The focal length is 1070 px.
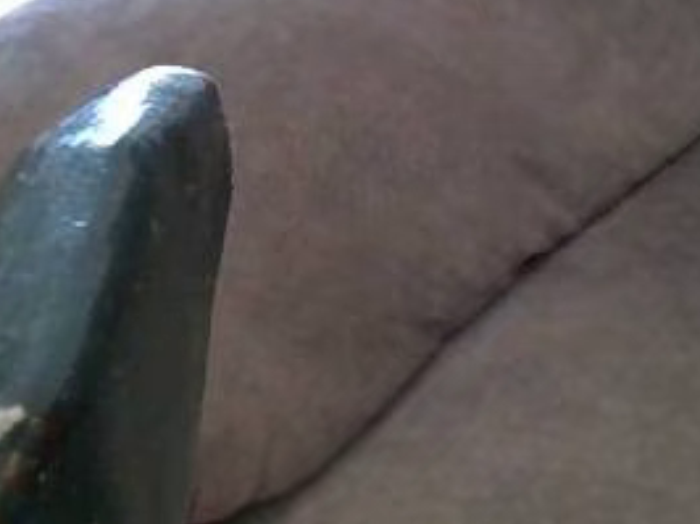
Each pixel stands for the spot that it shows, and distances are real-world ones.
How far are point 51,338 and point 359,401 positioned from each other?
0.441 metres

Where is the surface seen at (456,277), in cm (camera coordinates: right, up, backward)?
(5.1, -0.6, -52.0)

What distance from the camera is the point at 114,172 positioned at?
73 mm

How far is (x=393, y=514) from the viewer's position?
19.03 inches

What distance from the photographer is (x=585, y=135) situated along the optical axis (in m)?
0.565

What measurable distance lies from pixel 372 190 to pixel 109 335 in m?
0.435

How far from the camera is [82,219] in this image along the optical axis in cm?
6.9

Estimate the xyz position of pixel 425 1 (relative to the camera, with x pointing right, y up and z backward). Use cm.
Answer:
(3.8, 13.5, -54.3)

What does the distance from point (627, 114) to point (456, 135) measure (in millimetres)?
119

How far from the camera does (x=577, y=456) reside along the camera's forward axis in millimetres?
473

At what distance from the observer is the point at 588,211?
0.573 meters

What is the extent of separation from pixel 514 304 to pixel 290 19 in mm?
180

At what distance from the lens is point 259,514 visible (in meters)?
0.504

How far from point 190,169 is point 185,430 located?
0.067 feet

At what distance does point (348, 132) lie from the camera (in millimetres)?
500

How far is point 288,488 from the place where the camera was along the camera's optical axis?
0.499 metres

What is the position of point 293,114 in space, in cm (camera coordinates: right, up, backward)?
(-2.7, 6.9, -49.3)
